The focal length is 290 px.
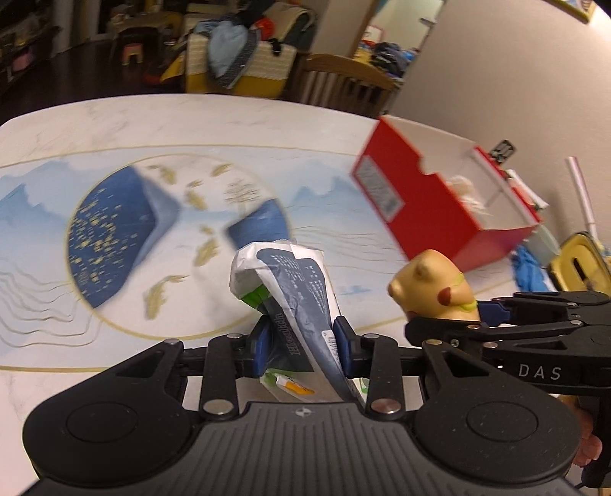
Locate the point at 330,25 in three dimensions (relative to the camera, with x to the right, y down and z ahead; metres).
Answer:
(0.202, -1.608, 1.530)

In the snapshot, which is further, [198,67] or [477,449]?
[198,67]

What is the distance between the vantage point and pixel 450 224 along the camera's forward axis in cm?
28.3

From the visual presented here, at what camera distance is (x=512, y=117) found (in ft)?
2.127

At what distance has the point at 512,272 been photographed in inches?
17.02

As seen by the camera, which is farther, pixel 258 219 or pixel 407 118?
pixel 407 118

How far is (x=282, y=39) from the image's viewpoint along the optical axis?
5.077ft

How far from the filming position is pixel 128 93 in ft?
5.729

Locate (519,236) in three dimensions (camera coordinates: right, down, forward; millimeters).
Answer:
(339, -27, 350)

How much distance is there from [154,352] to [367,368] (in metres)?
0.077

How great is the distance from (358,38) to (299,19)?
494 mm

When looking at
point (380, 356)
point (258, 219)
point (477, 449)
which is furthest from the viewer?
point (258, 219)

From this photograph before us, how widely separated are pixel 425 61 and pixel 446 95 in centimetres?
20.3

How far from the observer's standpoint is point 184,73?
4.827ft

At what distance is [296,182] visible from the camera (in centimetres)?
37.5

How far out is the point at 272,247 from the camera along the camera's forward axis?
13.6 cm

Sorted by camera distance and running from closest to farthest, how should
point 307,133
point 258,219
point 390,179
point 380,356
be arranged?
point 380,356 < point 258,219 < point 390,179 < point 307,133

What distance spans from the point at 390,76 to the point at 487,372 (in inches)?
140.03

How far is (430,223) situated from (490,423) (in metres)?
0.294

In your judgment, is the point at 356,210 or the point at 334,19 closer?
the point at 356,210

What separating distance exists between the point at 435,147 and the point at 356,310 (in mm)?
345

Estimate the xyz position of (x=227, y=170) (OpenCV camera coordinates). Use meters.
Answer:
(-0.096, -0.108, 0.349)

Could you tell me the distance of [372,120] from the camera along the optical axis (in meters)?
0.620
